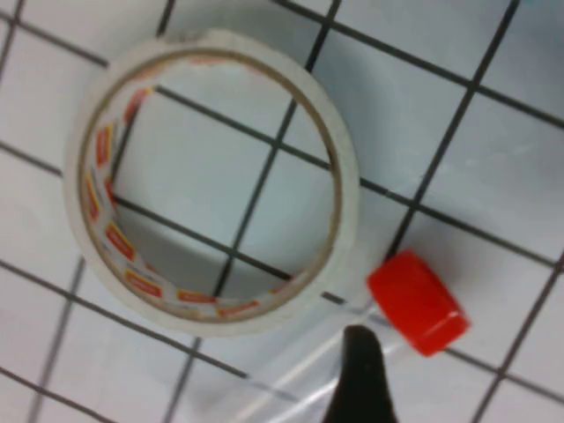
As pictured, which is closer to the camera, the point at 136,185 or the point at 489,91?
the point at 489,91

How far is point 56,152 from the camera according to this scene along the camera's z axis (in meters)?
0.193

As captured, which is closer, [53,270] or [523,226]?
[523,226]

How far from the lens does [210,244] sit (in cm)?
19.1

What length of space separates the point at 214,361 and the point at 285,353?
27mm

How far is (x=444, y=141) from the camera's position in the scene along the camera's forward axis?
173mm

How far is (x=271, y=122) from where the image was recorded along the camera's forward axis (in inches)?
7.09

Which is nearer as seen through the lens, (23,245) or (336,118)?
(336,118)

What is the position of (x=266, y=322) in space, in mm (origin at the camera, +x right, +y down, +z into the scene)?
(-3, 34, 174)

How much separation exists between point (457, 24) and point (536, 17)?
2.3 cm

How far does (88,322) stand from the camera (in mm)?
204

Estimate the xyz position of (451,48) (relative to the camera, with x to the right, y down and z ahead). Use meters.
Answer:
(0.055, -0.053, 0.168)

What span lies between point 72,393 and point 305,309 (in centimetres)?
10.0

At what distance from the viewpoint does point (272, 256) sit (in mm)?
189

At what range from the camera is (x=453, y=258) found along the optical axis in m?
0.180

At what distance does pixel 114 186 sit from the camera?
0.628 feet

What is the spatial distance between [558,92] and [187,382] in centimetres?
16.2

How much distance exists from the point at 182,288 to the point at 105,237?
33 mm

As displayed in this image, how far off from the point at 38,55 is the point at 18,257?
0.246ft

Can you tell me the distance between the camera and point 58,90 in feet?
0.617

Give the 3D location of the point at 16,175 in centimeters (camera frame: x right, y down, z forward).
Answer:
(-9.5, -1.5, 19.7)
